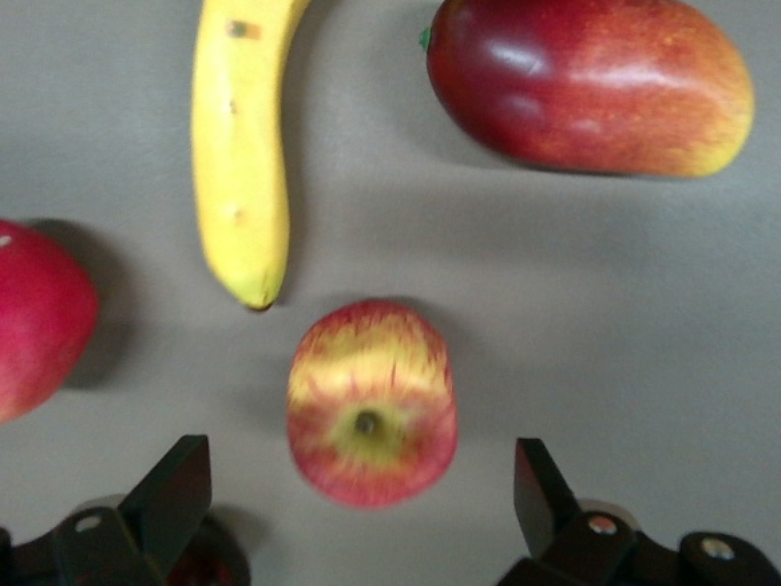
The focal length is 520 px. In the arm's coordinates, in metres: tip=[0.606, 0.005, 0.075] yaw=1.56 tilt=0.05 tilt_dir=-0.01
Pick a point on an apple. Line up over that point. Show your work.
Apple: pixel (369, 398)
Going straight down, the gripper lands at: (365, 440)
Error right in the image ~ 0.003 m
Error up in the image ~ 0.017 m
Image right, in the arm's axes = (cos(yaw), sin(yaw)) = (cos(1.56), sin(1.56)) = (0.011, 1.000)
Image up, in the arm's axes = (-sin(yaw), cos(yaw)) = (-1.000, 0.011)
Move = error right * image right + error up * image up = 0.003 * (0.011, 1.000) + 0.017 * (-1.000, 0.011) = (-0.017, 0.003) m
New position = tip + move = (0.606, 0.005) + (-0.017, 0.003) = (0.589, 0.008) m
Distance to move = sqrt((-0.017)**2 + 0.003**2) = 0.017 m
Lined up to begin with (within 0.02 m)? 0.017 < 0.02, so yes
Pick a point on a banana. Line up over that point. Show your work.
Banana: pixel (241, 118)
Going straight down, the gripper lands at: (365, 440)
Error right in the image ~ -0.042 m
Error up in the image ~ 0.115 m
Image right, in the arm's axes = (cos(yaw), sin(yaw)) = (cos(1.56), sin(1.56)) = (0.011, 1.000)
Image up, in the arm's axes = (-sin(yaw), cos(yaw)) = (-1.000, 0.011)
Move = error right * image right + error up * image up = -0.042 * (0.011, 1.000) + 0.115 * (-1.000, 0.011) = (-0.115, -0.041) m
New position = tip + move = (0.606, 0.005) + (-0.115, -0.041) = (0.491, -0.036) m
Distance to move = sqrt((-0.115)**2 + (-0.041)**2) = 0.122 m
Lined up to begin with (within 0.02 m)? 0.122 >= 0.02, so no
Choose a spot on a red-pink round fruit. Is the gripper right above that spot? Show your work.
Red-pink round fruit: pixel (16, 317)
Going straight down, the gripper lands at: (365, 440)
Error right in the image ~ -0.122 m
Error up in the image ~ 0.047 m
Image right, in the arm's axes = (cos(yaw), sin(yaw)) = (cos(1.56), sin(1.56)) = (0.011, 1.000)
Image up, in the arm's axes = (-sin(yaw), cos(yaw)) = (-1.000, 0.011)
Move = error right * image right + error up * image up = -0.122 * (0.011, 1.000) + 0.047 * (-1.000, 0.011) = (-0.048, -0.121) m
New position = tip + move = (0.606, 0.005) + (-0.048, -0.121) = (0.558, -0.116) m
Distance to move = sqrt((-0.048)**2 + (-0.121)**2) = 0.130 m
Lined up (within 0.02 m)? 0.130 >= 0.02, so no
